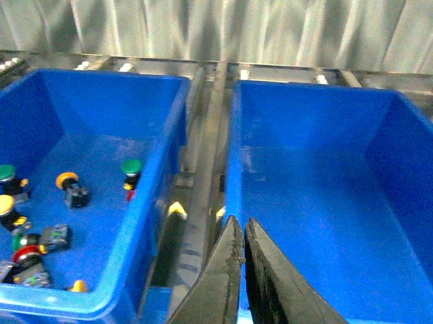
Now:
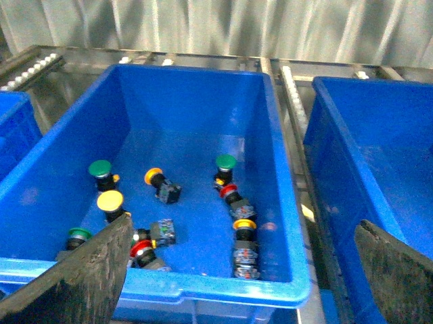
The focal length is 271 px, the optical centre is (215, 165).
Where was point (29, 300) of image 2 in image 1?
on the gripper
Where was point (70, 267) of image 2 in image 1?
on the gripper
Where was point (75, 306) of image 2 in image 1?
on the gripper
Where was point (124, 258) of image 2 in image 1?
on the gripper
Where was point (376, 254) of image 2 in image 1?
on the gripper
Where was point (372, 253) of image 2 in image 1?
on the gripper
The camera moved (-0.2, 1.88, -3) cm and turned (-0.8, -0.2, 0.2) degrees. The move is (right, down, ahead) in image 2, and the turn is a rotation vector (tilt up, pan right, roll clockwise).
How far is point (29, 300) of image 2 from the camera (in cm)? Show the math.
Same point in image 1: it moves with the camera, so can't triangulate
Depth by eye ≈ 6.0 cm
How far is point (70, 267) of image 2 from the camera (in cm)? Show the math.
Same point in image 1: it moves with the camera, so can't triangulate
Depth by eye ≈ 7.2 cm
